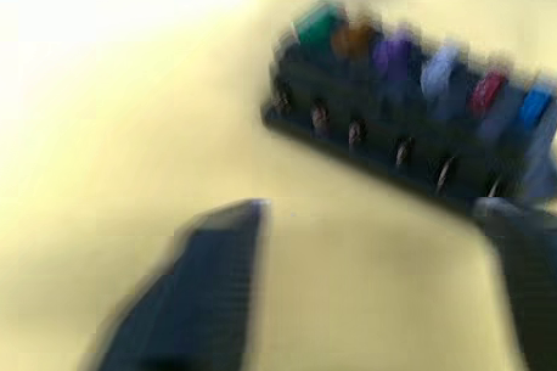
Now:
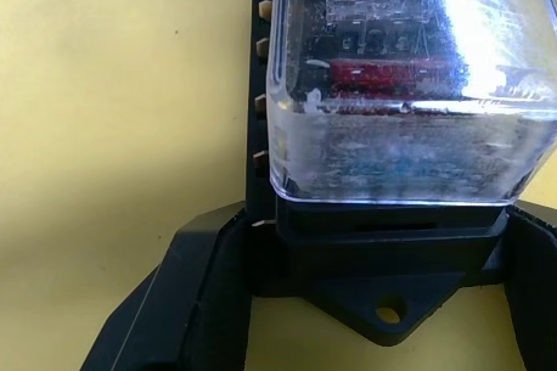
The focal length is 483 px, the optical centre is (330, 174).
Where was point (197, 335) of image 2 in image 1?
on the gripper
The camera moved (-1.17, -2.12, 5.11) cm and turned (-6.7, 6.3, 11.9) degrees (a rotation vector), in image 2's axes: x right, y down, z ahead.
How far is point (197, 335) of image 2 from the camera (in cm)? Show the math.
Match in image 1: it moves with the camera, so can't triangulate
Depth ~ 6.2 cm
